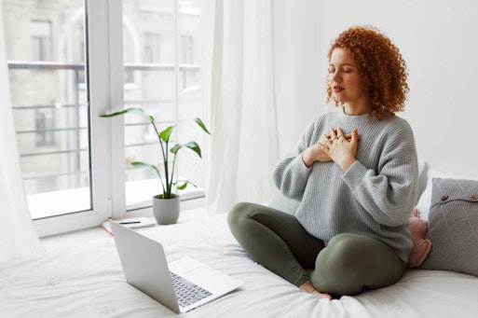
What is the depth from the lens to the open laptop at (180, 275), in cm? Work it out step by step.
Opposite edges: (109, 223), (240, 286)
Real size across the line of sight ≈ 40.2 cm
Apparent size = √((240 - 109)² + (286 - 223)²) = 145 px
Focal length ≈ 530 px
Depth = focal length · real size / apparent size = 530 · 40.2 / 145 = 146.9 cm
